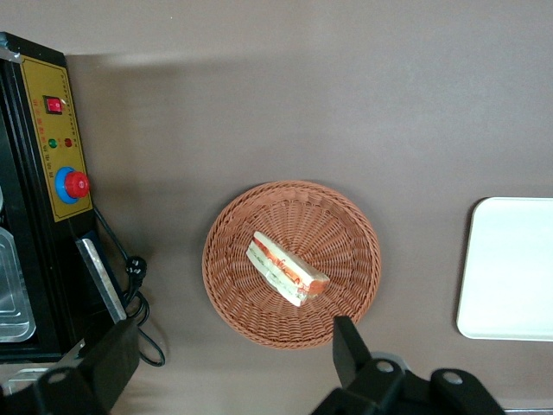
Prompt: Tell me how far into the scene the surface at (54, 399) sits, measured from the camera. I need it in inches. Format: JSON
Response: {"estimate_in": 3.6}

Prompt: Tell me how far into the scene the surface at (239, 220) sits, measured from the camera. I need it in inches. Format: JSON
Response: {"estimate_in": 22.4}

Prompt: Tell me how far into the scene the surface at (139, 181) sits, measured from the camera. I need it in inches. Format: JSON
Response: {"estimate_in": 23.1}

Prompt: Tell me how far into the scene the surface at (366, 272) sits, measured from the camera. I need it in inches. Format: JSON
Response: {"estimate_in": 22.1}

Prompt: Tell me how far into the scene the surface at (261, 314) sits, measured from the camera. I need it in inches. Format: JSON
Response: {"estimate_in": 23.9}

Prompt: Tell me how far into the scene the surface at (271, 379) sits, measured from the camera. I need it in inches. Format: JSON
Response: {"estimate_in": 26.0}

